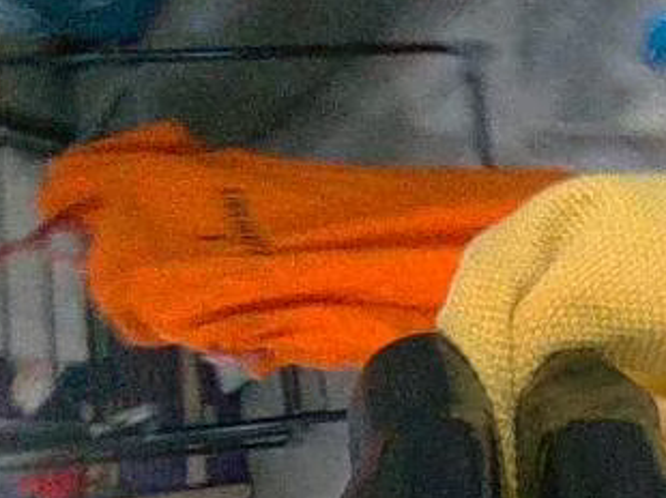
Query: Point (314, 303) is how far from the camera?
Result: 64.9 cm
Query: depth of point (478, 284)
Result: 9.1 cm
Query: Camera-to-point (344, 177) range?
Result: 86.4 cm
Query: What distance is there between point (490, 346) and point (316, 202)?
Result: 72.3 cm
Query: Work out how far point (518, 224) is from the camera's viewpoint.
Result: 9.5 cm
Query: Estimate how far from the lens point (525, 426) is.
Result: 7.8 cm
